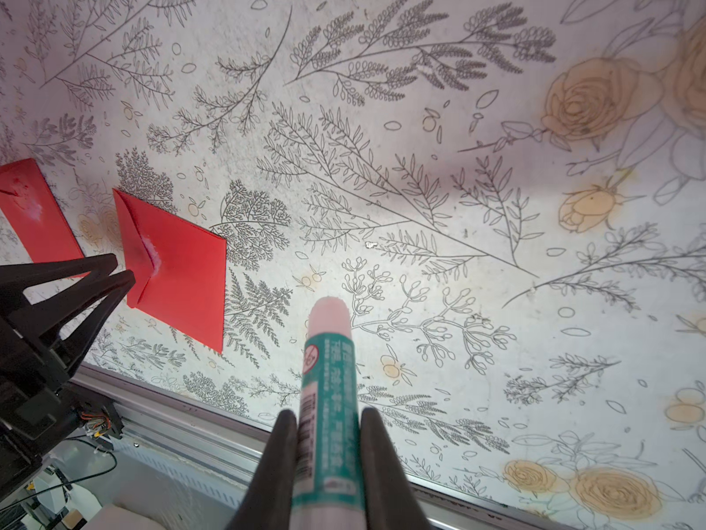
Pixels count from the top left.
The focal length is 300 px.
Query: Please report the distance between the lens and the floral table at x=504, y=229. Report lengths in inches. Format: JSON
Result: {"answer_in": 5.5}
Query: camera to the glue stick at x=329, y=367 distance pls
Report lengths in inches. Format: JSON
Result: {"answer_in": 3.6}
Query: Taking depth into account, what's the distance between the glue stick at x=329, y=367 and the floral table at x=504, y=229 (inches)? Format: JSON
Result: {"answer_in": 3.9}
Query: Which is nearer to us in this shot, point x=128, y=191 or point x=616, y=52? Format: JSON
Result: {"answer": "point x=616, y=52"}
